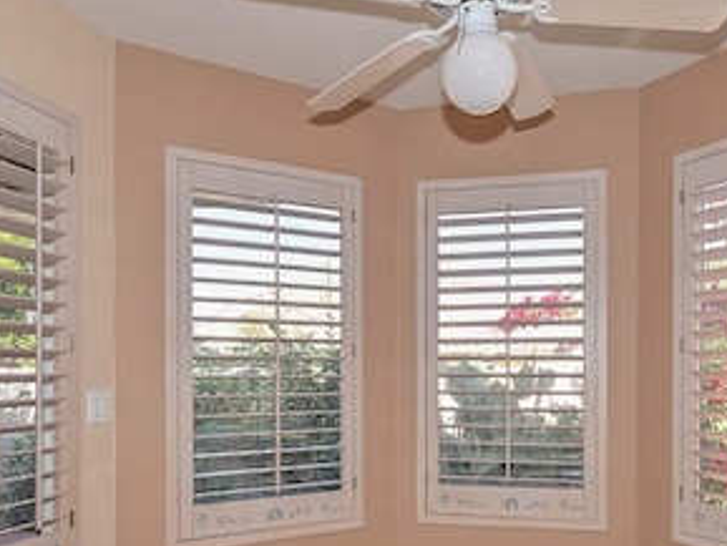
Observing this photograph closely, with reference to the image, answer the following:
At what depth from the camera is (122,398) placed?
2980mm

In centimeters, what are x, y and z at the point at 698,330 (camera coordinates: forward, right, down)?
(299, 141, 25)

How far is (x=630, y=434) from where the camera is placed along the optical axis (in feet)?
10.6

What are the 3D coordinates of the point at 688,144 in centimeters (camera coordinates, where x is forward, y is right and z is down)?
(315, 139, -54)

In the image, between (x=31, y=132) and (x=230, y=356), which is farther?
(x=230, y=356)

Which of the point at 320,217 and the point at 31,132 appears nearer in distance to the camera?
the point at 31,132

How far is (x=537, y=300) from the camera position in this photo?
3408mm

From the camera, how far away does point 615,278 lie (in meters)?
3.33

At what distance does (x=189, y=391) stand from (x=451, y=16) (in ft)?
6.18

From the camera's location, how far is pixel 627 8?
1.73 metres

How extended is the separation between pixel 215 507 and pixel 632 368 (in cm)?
195

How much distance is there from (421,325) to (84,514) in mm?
1691

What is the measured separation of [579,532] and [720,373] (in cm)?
99

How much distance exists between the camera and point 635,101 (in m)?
3.42

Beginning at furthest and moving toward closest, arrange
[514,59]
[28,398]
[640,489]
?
[640,489] → [28,398] → [514,59]

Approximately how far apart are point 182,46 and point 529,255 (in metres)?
1.73

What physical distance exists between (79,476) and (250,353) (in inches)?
33.2

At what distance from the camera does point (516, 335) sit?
341 cm

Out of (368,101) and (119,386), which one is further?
(368,101)

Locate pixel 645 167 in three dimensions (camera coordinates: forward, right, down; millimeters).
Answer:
(3345, 1285, -467)

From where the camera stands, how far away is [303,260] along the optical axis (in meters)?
3.39

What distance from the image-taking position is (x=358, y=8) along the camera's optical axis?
2.77 meters

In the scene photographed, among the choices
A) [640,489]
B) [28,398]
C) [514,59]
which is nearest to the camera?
[514,59]
